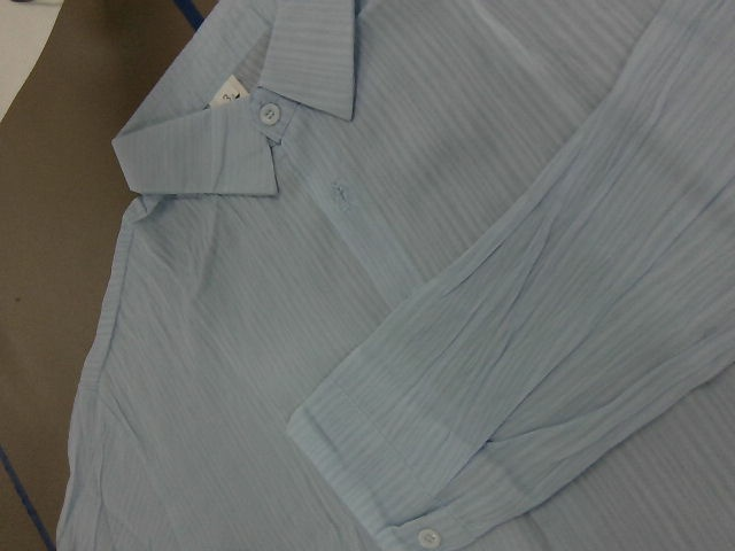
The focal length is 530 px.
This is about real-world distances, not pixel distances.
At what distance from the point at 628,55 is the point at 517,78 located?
0.05 m

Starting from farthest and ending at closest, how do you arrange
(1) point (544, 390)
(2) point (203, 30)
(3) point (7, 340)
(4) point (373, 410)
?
(3) point (7, 340) → (2) point (203, 30) → (4) point (373, 410) → (1) point (544, 390)

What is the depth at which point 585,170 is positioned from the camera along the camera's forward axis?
0.817 feet

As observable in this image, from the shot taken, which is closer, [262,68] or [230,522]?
[262,68]

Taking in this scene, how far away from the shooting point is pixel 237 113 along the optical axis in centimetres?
33.0

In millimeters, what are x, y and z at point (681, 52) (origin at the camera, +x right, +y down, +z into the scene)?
(136, -96, 230)

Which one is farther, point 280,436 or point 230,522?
point 230,522

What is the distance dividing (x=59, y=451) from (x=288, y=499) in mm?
222

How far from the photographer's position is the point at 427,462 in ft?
0.96

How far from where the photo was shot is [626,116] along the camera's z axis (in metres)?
0.24

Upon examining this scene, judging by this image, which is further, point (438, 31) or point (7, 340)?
point (7, 340)

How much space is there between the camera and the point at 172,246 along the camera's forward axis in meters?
0.36

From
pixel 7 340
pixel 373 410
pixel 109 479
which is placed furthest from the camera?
pixel 7 340

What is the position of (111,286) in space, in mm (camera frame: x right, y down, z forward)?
(-189, 9, 390)

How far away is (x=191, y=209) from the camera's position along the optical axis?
0.35 m

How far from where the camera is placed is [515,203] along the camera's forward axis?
0.27 meters

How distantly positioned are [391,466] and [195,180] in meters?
0.22

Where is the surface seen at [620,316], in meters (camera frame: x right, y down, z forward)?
(0.117, 0.020, 0.247)

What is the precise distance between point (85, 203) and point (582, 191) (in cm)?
34.4

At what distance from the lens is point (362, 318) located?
0.31 metres

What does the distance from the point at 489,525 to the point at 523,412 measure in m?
0.07

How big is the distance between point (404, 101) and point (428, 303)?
11.0cm

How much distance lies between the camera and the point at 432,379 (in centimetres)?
28.9
